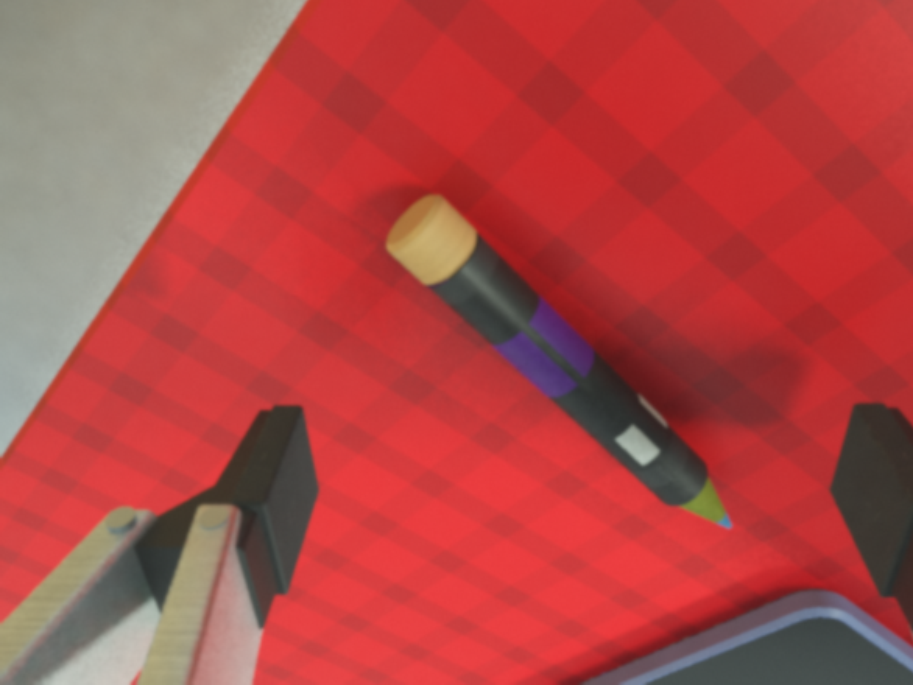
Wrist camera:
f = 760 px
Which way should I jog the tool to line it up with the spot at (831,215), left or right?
Right.
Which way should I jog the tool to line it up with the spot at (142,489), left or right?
Left.
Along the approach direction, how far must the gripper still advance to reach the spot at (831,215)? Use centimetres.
About 1.2 centimetres.
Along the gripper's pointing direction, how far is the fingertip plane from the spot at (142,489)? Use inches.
About 1.2 inches.
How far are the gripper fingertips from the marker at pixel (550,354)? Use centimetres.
About 2.1 centimetres.
